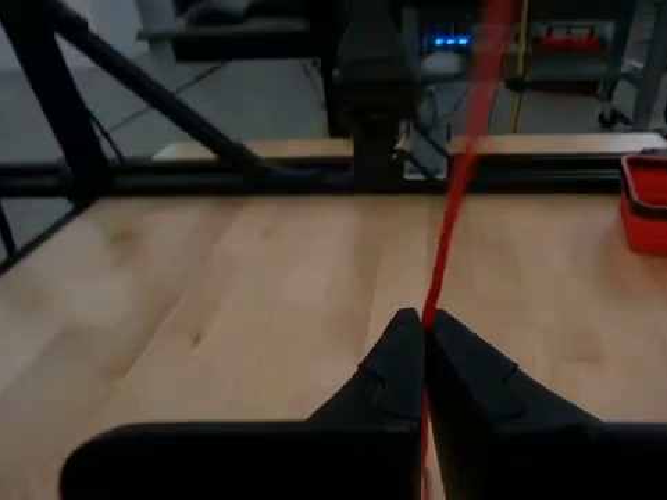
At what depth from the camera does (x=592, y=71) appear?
7.536 ft

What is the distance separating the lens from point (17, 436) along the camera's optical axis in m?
0.308

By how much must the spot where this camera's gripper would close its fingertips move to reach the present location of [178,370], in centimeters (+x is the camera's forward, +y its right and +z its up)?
(23.0, -13.3, -6.8)

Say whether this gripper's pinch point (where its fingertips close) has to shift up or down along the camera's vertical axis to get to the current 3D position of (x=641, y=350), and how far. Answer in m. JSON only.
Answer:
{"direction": "down", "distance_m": 0.052}

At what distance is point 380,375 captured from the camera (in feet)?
0.225

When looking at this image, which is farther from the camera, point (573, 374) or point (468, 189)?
point (468, 189)

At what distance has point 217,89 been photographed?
3.676 m

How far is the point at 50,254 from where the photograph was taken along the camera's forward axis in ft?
1.625

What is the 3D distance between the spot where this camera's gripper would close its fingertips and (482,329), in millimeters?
244

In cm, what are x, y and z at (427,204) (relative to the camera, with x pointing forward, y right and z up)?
(49.1, 10.5, 5.0)

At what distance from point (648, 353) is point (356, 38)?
377 millimetres

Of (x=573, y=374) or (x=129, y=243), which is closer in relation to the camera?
(x=573, y=374)

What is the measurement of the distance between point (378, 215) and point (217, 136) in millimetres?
213

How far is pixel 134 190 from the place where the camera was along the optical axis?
590 mm

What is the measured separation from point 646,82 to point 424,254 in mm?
2316

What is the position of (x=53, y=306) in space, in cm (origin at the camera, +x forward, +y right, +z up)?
(42.1, -24.5, -5.0)

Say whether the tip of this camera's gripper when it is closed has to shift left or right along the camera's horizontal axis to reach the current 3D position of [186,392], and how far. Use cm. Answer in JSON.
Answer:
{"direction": "left", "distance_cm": 12.2}

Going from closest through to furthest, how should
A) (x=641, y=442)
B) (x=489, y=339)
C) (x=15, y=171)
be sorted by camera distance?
1. (x=641, y=442)
2. (x=489, y=339)
3. (x=15, y=171)

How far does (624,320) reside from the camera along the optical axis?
0.317 metres

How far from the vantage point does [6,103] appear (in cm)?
385.3

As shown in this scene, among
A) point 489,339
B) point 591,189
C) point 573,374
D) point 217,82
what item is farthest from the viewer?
point 217,82

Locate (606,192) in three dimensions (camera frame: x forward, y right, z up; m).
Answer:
(0.465, 0.301, 0.064)

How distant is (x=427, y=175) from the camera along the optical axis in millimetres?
501

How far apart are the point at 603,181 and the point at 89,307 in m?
0.522

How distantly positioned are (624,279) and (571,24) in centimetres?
296.6

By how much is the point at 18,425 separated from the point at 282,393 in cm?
17.3

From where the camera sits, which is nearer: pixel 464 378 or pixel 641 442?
pixel 641 442
